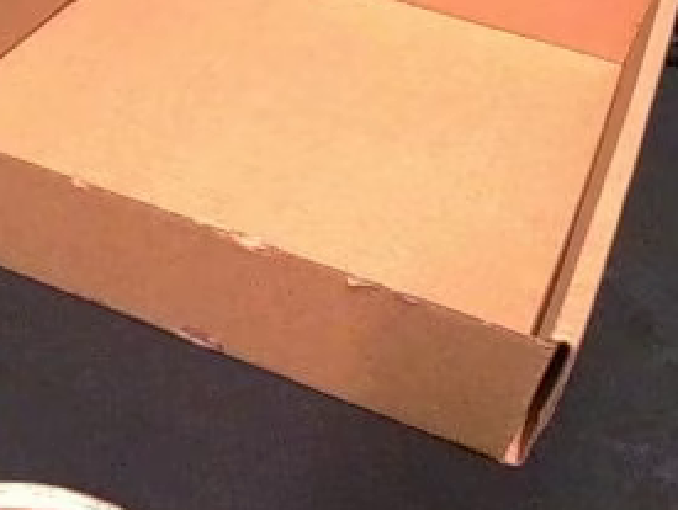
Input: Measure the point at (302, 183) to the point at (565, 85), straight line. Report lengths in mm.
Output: 113 millimetres
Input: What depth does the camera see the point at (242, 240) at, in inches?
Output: 8.3 inches
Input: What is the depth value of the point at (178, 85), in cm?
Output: 32.0 centimetres
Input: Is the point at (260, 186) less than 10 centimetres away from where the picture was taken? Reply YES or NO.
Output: NO
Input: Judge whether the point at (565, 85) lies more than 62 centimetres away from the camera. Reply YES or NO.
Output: NO
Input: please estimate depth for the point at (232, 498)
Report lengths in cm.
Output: 20.3 centimetres
